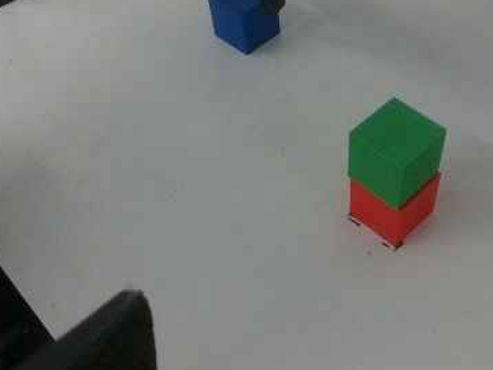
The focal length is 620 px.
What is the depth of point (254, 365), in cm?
43.5
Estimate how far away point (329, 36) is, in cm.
66.0
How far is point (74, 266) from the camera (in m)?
0.489
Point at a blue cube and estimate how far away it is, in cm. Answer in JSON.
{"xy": [245, 23], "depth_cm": 60.9}
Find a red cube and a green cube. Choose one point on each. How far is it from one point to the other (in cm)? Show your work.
Red cube: pixel (392, 222), depth ≈ 47.2 cm
Green cube: pixel (397, 140), depth ≈ 43.1 cm
Gap across the image ≈ 6.0 cm
Depth gap = 47.2 - 43.1 = 4.1 cm
Distance = √(gap across the image² + depth gap²) = √(6.0² + 4.1²) = 7.3 cm
